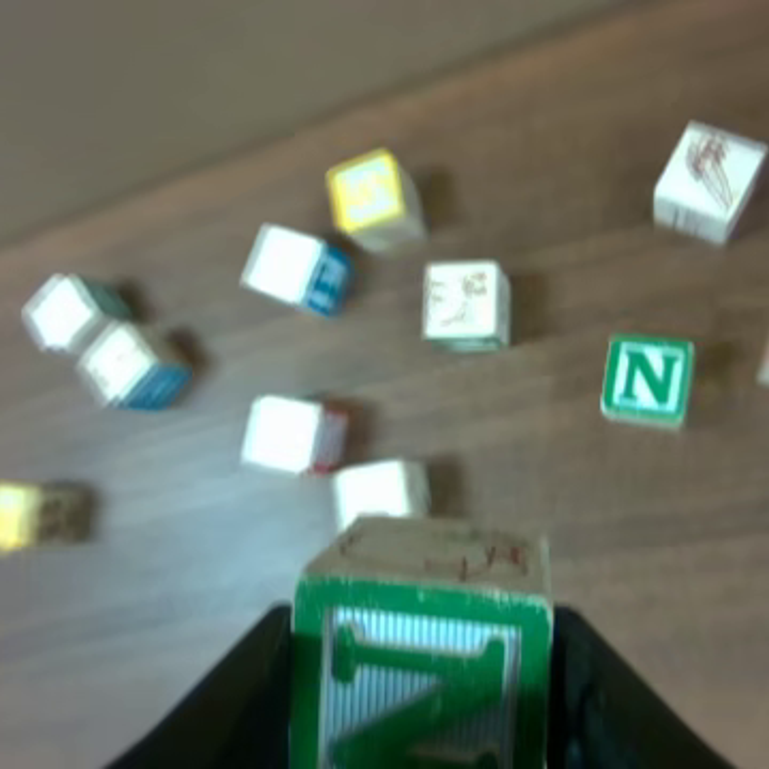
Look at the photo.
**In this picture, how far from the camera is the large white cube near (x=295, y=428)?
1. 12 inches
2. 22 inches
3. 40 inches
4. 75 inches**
1

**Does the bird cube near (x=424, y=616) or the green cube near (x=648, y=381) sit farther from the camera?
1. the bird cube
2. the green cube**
2

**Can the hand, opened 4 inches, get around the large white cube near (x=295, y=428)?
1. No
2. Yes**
2

